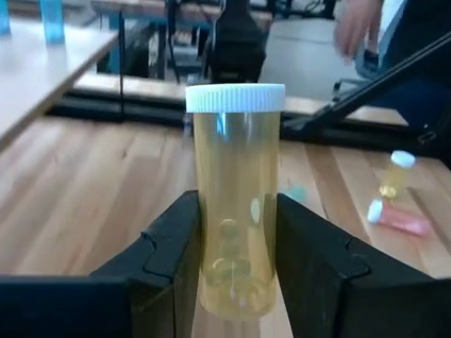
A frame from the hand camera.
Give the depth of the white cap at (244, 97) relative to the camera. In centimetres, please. ~8.8 cm
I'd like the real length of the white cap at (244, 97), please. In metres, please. ~0.027 m
